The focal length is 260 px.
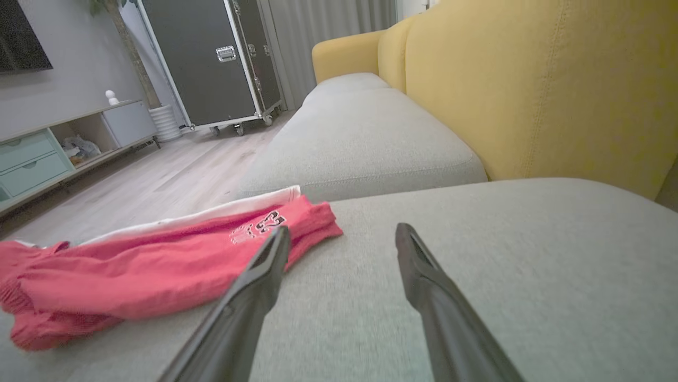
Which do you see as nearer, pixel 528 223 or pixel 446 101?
pixel 528 223

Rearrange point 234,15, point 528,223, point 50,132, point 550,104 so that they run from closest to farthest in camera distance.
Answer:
point 528,223 < point 550,104 < point 50,132 < point 234,15

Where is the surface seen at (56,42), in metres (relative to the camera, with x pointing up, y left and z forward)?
(1.398, 2.326, 1.986)

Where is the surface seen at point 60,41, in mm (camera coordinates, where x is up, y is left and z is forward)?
(1424, 2332, 2022)

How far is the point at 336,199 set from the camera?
548 millimetres

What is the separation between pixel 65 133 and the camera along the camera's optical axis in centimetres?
203.0

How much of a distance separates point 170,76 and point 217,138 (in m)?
0.63

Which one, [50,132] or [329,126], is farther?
[50,132]

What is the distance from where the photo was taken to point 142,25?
9.417ft

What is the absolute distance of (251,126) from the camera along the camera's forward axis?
281.0 cm

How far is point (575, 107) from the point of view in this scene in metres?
0.40

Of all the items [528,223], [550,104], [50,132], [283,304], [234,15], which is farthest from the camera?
[234,15]

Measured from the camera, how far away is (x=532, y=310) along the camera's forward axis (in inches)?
7.26

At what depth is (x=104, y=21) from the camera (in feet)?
8.02

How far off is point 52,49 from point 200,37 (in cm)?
120.0

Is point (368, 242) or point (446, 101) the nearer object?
point (368, 242)

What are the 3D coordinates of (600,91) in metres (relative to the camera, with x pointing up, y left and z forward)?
(0.186, -0.404, 0.383)

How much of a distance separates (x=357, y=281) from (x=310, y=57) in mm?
3488

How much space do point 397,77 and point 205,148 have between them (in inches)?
69.56

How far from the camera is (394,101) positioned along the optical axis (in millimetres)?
1013

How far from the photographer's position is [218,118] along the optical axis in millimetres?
2437

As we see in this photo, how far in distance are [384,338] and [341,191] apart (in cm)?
38.7

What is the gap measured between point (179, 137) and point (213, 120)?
0.82 meters
